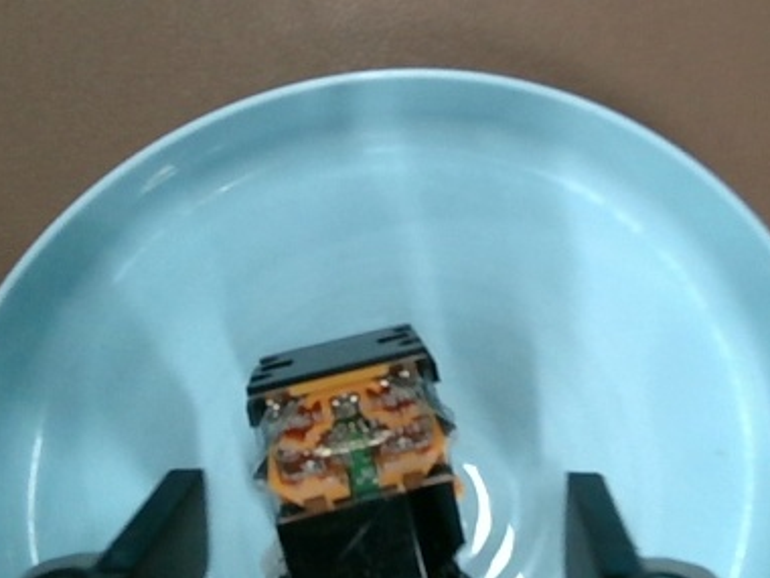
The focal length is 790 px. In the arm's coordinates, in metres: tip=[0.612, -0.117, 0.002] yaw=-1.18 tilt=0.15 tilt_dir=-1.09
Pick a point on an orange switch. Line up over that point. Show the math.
Orange switch: pixel (355, 479)
Where the gripper would land: (384, 531)
Offset right in the image ~ -0.006 m
Offset up in the image ~ 0.020 m
Image right, in the arm's axes = (cos(yaw), sin(yaw)) = (cos(-1.18), sin(-1.18)) = (0.381, -0.925)
Image up, in the arm's axes = (-sin(yaw), cos(yaw)) = (0.925, 0.381)
Move = offset right * image right + offset up * image up = -0.006 * (0.381, -0.925) + 0.020 * (0.925, 0.381) = (0.016, 0.013) m
New position = tip + move = (0.612, -0.117) + (0.016, 0.013) = (0.628, -0.104) m
Length of the move = sqrt(0.016**2 + 0.013**2) = 0.021 m
Already lined up (within 0.02 m)? 0.021 >= 0.02, so no
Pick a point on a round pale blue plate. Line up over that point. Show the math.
Round pale blue plate: pixel (631, 286)
Where the gripper would land: (384, 531)
Offset right in the image ~ 0.056 m
Offset up in the image ~ 0.048 m
Image right, in the arm's axes = (cos(yaw), sin(yaw)) = (cos(-1.18), sin(-1.18)) = (0.381, -0.925)
Image up, in the arm's axes = (-sin(yaw), cos(yaw)) = (0.925, 0.381)
Move = offset right * image right + offset up * image up = 0.056 * (0.381, -0.925) + 0.048 * (0.925, 0.381) = (0.066, -0.034) m
New position = tip + move = (0.612, -0.117) + (0.066, -0.034) = (0.678, -0.151) m
Length of the move = sqrt(0.066**2 + (-0.034)**2) = 0.074 m
Already lined up (within 0.02 m)? 0.074 >= 0.02, so no
